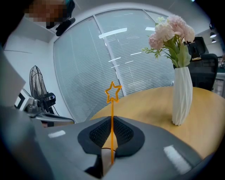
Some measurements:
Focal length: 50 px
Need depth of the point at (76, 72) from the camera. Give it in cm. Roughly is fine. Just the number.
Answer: 71
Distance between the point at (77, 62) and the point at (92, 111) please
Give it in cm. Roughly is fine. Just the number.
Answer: 81
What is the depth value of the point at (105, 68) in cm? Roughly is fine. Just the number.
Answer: 67
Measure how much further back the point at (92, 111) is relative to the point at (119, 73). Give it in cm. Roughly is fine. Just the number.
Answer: 15
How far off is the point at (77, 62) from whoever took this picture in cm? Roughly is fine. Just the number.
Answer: 68
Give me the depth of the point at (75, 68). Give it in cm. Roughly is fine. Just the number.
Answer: 70
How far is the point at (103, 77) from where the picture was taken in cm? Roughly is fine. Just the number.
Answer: 70
